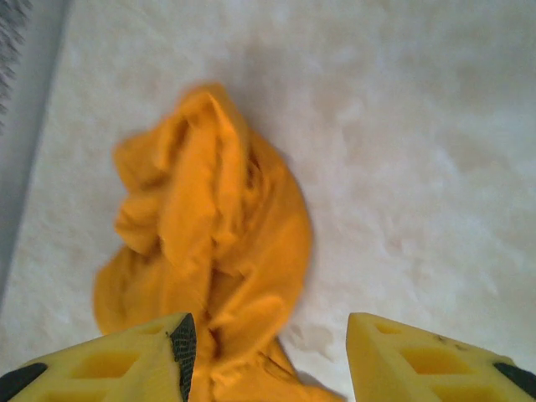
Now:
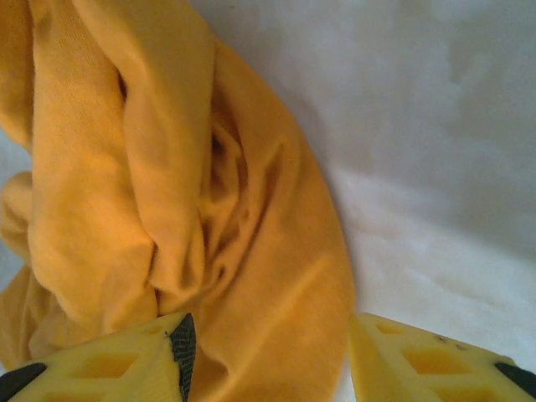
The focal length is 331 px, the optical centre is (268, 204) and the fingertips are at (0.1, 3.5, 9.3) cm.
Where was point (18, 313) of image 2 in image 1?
[114, 277]
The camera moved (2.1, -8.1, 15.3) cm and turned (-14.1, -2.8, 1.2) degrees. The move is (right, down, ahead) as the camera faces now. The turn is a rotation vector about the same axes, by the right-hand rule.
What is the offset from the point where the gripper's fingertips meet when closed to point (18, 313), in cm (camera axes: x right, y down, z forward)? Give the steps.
Same point in image 1: (114, 277)
Lens distortion: small
Corrected for the turn = (114, 277) rotated by (14.1, 2.8, -1.2) degrees = (137, 197)
Disparity in x = 137 − 18 = 119 px
Pixels from centre = 137 − 268 = -131 px
Depth = (focal length × move right − pixels from centre × move ahead) ÷ disparity = (331 × 2.1 − (-131) × 15.3) ÷ 119 = (695.1 − (-2004.3)) ÷ 119 = 2699.4 ÷ 119 = 22.7 cm
Right of the camera ≈ -17.4 cm
Down from the camera ≈ 7.6 cm
From the fingertips = (right, down, depth) − fingertips = (-17.4, 7.6, 22.7) − (0.1, 3.5, 9.3) = (-17.5, 4.1, 13.4) cm
Between the fingers? no
